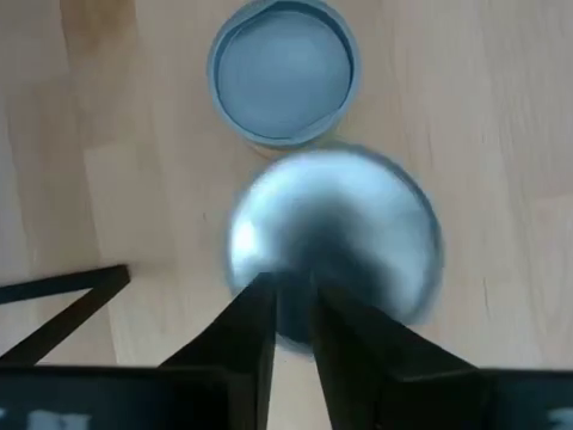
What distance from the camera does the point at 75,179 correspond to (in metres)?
0.227

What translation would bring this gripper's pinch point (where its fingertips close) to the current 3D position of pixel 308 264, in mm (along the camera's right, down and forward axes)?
(6, -5, 8)

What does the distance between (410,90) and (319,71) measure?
0.072 metres

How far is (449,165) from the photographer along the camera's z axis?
21.7cm

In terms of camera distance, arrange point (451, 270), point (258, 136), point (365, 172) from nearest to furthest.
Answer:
point (365, 172)
point (258, 136)
point (451, 270)

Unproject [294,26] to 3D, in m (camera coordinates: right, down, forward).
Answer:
(0.003, -0.082, 0.170)

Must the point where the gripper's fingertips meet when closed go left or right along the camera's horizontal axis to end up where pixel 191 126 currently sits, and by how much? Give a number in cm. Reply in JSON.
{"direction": "left", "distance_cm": 5.7}

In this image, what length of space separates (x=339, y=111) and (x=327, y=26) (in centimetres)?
3.9

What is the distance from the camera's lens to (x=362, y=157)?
0.119 meters

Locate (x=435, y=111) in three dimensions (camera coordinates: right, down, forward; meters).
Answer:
(0.080, -0.056, 0.217)

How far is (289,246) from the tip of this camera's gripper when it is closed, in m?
0.013

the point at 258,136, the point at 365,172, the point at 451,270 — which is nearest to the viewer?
the point at 365,172

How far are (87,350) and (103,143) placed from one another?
0.418 ft

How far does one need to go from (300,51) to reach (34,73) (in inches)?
6.86

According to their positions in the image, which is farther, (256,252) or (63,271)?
(63,271)

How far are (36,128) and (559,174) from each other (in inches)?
11.85

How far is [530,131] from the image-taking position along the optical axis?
0.704ft

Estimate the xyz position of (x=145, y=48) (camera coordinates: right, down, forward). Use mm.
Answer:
(-85, -99, 224)

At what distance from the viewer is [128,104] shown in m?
0.225

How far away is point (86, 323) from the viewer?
0.227m

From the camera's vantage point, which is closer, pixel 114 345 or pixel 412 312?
pixel 412 312

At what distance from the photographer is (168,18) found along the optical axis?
0.224 m

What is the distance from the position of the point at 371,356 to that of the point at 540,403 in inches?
1.11

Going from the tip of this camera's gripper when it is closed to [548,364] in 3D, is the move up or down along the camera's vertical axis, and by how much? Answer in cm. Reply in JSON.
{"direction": "down", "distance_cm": 5.9}

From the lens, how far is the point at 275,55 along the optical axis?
17.0cm

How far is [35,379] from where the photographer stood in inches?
1.31
